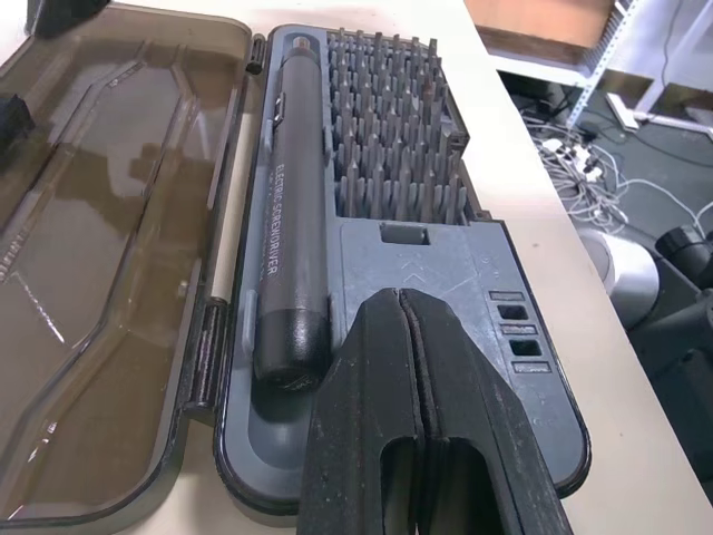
- the long dark screwdriver handle located at (284, 262) camera distance: 10.9 centimetres
- distance from the long dark screwdriver handle located at (284, 262) to the spot at pixel (348, 314): 2.1 centimetres
- the spot at pixel (609, 469) depth: 10.6 centimetres
- the spot at pixel (59, 337) distance from viewpoint: 10.4 centimetres
- the spot at pixel (155, 87) distance from lens: 17.8 centimetres
- lens-to-spot at pixel (118, 80) distance: 17.7 centimetres
